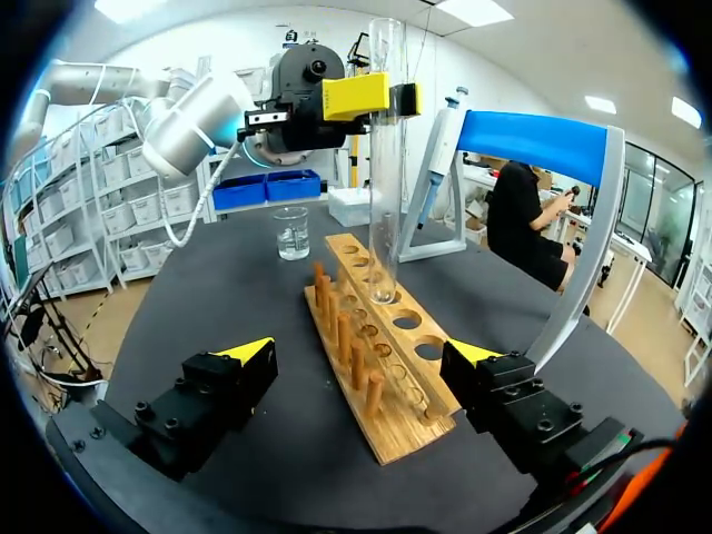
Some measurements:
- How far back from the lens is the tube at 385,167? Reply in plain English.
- About 5.3 in.
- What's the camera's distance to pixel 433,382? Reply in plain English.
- The camera is 4.6 in from pixel 433,382.
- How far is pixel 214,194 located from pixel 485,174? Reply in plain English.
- Around 90.8 in, point to point.
